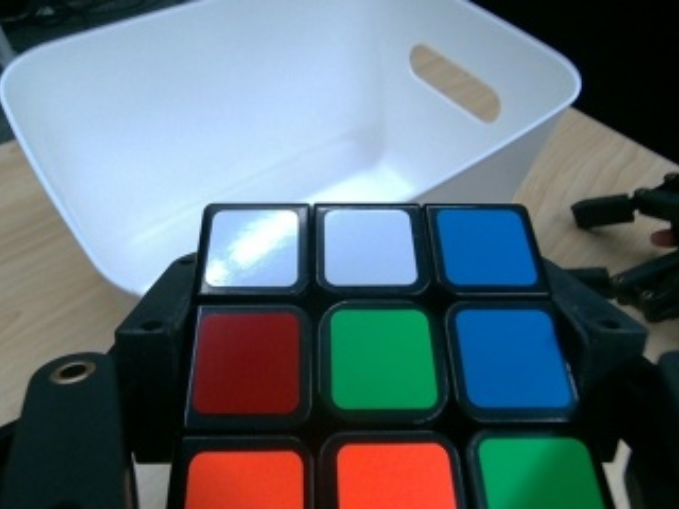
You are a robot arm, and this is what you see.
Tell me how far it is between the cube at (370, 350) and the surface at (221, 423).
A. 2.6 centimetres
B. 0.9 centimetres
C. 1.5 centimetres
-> A.
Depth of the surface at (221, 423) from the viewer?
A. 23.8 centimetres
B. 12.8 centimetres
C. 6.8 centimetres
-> C.
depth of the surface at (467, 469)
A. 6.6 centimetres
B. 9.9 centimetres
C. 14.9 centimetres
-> A.
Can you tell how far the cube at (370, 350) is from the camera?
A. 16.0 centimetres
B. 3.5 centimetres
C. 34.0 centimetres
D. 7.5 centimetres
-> D.
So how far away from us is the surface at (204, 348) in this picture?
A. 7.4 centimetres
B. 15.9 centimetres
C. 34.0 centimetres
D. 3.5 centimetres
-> A.
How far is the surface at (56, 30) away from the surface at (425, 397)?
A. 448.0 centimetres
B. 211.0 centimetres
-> B.
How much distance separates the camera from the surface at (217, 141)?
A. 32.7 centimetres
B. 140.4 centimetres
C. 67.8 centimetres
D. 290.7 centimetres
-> A.
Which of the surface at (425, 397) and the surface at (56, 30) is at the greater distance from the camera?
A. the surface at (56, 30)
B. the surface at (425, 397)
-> A.
